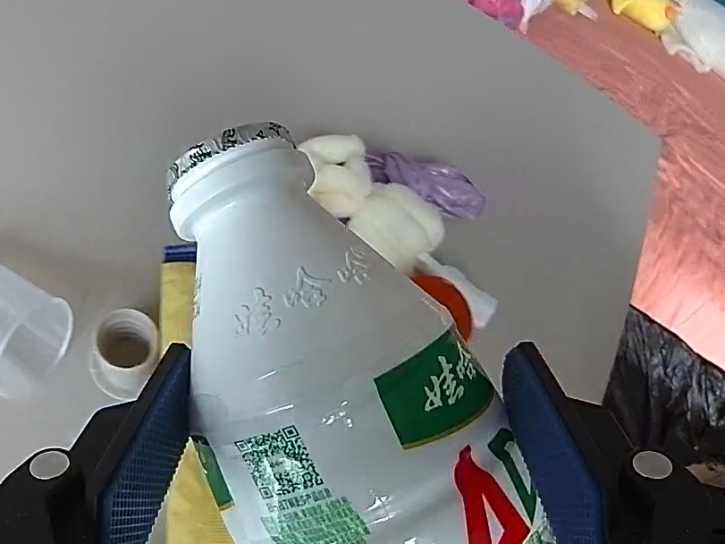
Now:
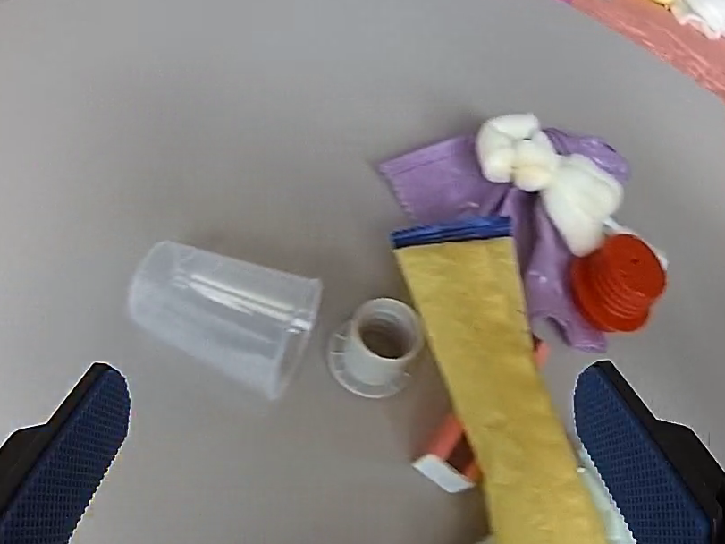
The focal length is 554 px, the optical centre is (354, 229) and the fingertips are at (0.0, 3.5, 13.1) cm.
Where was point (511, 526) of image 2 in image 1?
out of view
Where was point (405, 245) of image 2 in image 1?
[170, 260]
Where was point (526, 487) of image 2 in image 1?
[192, 519]
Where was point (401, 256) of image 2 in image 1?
[165, 271]
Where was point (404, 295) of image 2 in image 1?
[153, 309]
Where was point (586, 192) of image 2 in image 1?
[392, 227]
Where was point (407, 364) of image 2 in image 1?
[140, 374]
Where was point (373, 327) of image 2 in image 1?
[113, 335]
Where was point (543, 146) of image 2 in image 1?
[357, 172]
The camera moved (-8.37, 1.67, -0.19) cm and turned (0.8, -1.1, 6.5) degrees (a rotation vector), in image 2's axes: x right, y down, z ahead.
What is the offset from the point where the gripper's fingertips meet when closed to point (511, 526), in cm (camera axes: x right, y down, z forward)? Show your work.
In image 1: out of view, so can't triangulate
Estimated depth: about 13.6 cm
Right of the camera: about 4.4 cm
Down from the camera: about 8.4 cm
From the fingertips = (right, down, depth) - fingertips = (4.4, 8.4, 13.6) - (0.0, 3.5, 13.1) = (4.4, 4.9, 0.5) cm
Between the fingers? no
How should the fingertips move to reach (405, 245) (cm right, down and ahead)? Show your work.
In image 1: (170, 260)
Lens distortion: small
With the camera's turn undone = (170, 260) rotated by (-0.8, 1.1, -6.5) degrees = (187, 287)
Disparity in x = 187 - 405 = -218 px
Pixels from centre = 187 - 354 = -167 px
Depth = (focal length * move right - pixels from centre * move ahead) / disparity = (554 * (-8.37) - (-167) * (-0.19)) / (-218) = (-4636.98 - 31.73) / (-218) = -4668.71 / (-218) = 21.4 cm
Right of the camera = (x - centre x) * depth / focal length = (405 - 354) * 21.4 / 554 = 2.0 cm
Down from the camera = (y - centre y) * depth / focal length = (245 - 229) * 21.4 / 554 = 0.6 cm
From the fingertips = (right, down, depth) - fingertips = (2.0, 0.6, 21.4) - (0.0, 3.5, 13.1) = (2.0, -2.9, 8.3) cm
Between the fingers? no
